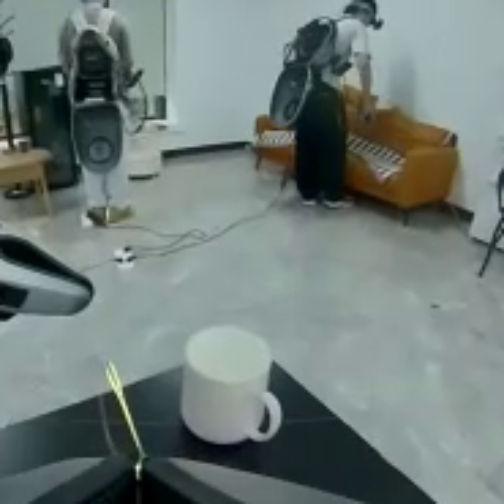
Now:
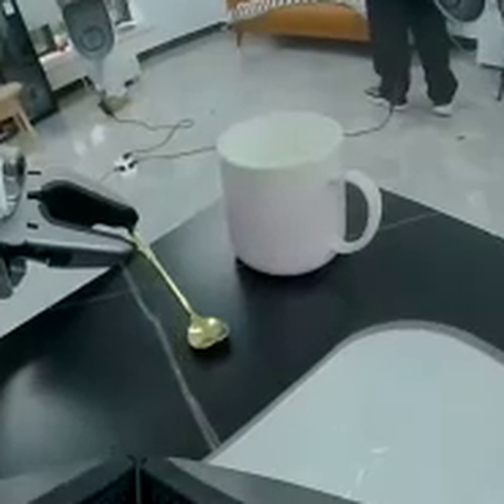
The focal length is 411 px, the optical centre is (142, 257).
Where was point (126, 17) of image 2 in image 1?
[161, 116]
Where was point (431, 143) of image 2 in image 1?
[405, 306]
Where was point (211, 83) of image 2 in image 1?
[221, 199]
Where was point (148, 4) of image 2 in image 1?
[184, 108]
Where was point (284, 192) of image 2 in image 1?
[220, 394]
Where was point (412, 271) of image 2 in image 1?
[301, 460]
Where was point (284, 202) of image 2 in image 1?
[219, 400]
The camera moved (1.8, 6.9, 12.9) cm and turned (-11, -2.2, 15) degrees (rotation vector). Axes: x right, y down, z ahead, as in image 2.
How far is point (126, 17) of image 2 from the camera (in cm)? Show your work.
In image 1: (161, 116)
Lens distortion: too large to triangulate
Estimated depth ~ 363.3 cm
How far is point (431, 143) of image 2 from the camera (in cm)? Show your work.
In image 1: (405, 306)
Lens distortion: too large to triangulate
Estimated depth ~ 163.0 cm
